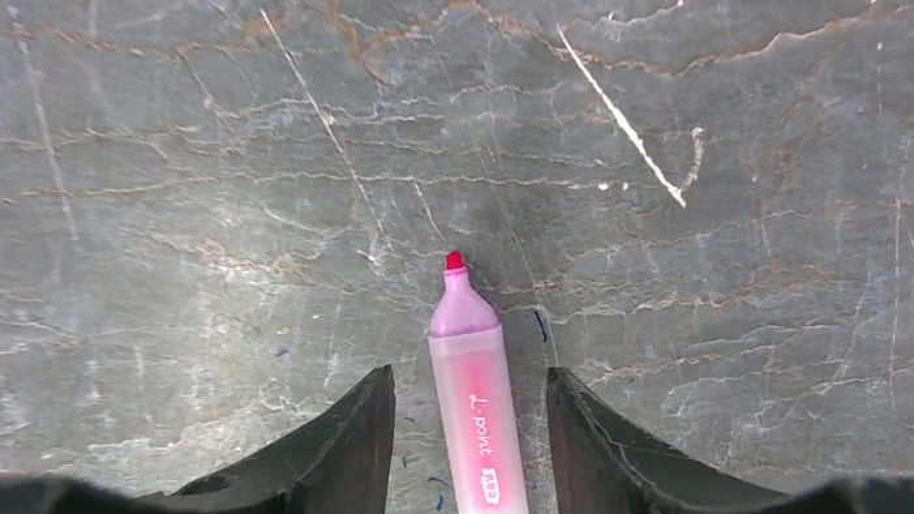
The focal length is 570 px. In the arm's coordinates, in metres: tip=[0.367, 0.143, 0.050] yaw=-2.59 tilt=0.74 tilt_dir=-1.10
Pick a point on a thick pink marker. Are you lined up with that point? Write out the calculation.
Thick pink marker: pixel (466, 329)
Spot straight below the gripper: (465, 356)
Error right in the image ≈ -0.001 m
Error up in the image ≈ 0.009 m
Image right, in the arm's axes = (cos(yaw), sin(yaw)) = (cos(-2.59), sin(-2.59)) = (-0.852, -0.524)
Image up, in the arm's axes = (-sin(yaw), cos(yaw)) = (0.524, -0.852)
Move = error right × image right + error up × image up = -0.001 × (-0.852, -0.524) + 0.009 × (0.524, -0.852) = (0.006, -0.007) m
New position = tip + move = (0.367, 0.143) + (0.006, -0.007) = (0.373, 0.136) m
Distance to move = √(0.006² + (-0.007)²) = 0.009 m
Lined up (within 0.02 m)? 0.009 < 0.02, so yes
